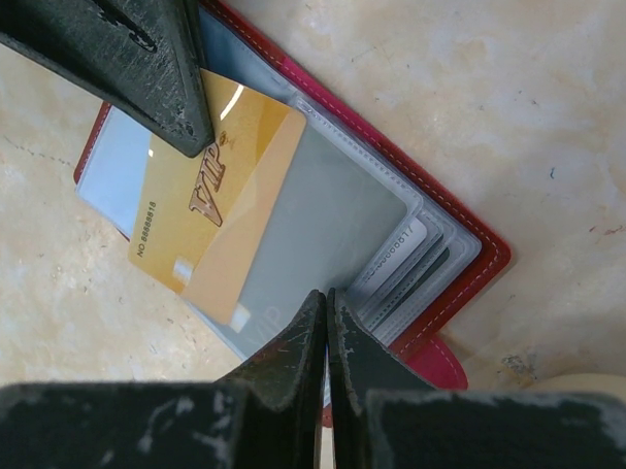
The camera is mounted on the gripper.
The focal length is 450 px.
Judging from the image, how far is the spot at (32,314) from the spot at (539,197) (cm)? 25.3
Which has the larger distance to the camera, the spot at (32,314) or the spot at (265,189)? spot at (32,314)
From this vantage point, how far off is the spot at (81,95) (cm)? 19.8
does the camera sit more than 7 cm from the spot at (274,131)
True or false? true
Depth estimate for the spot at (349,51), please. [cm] 14.8
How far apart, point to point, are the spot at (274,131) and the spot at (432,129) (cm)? 5.2
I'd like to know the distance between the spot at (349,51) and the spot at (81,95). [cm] 12.3
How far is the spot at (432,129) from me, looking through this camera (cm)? 14.3
